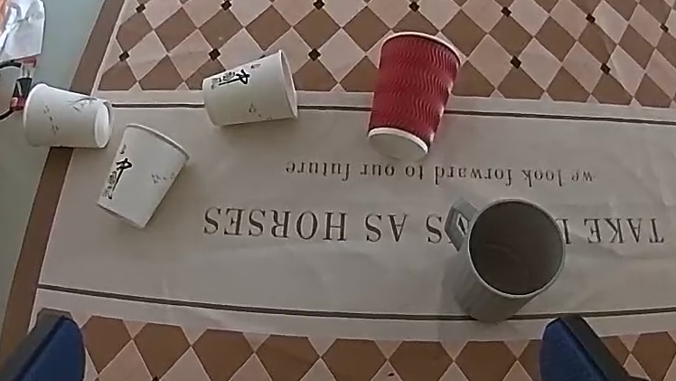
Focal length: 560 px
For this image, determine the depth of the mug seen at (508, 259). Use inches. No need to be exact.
18 inches
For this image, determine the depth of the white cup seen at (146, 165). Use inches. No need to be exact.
21 inches
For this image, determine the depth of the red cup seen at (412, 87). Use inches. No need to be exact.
21 inches
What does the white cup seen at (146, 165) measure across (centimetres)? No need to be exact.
6 centimetres
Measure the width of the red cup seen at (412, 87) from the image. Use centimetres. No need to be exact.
7 centimetres
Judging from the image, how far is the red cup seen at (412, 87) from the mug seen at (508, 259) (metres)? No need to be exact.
0.19 metres
